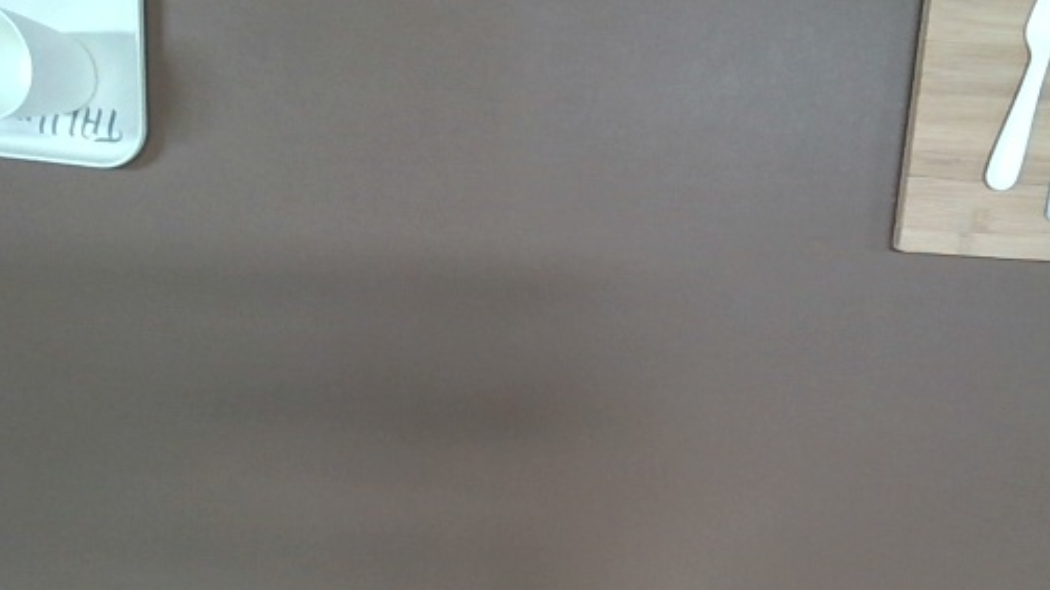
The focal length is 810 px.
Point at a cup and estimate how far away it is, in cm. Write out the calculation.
Pixel: (15, 67)
Opposite edges: (21, 15), (21, 115)
Apparent span = 115 − 15 = 100 px
Physical span ≈ 6.4 cm
Distance = focal length × physical span / apparent span = 810 × 6.4 / 100 = 51.8 cm
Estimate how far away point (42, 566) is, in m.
0.684
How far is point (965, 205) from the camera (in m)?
0.586
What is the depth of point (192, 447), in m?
0.656
